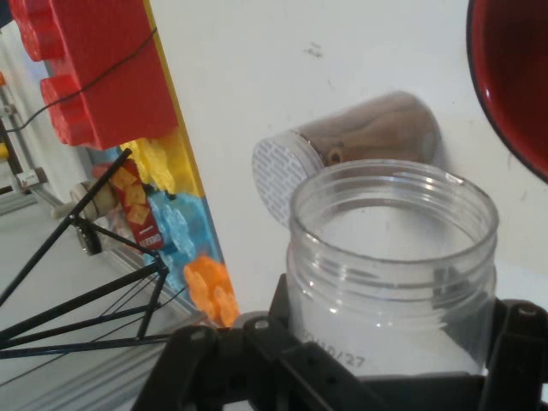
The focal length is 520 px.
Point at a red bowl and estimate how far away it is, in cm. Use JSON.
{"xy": [507, 30], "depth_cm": 25.7}
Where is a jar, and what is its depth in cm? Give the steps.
Pixel: (392, 126)
Edges: (257, 190), (431, 112)
Span in the image = sqrt((431 - 257)**2 + (190 - 112)**2) = 191 px
True span ~ 13.1 cm
Depth = focal length * true span / span in the image = 520 * 13.1 / 191 = 35.7 cm
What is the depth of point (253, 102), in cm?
53.9
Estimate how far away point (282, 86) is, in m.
0.49
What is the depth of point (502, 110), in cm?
25.4
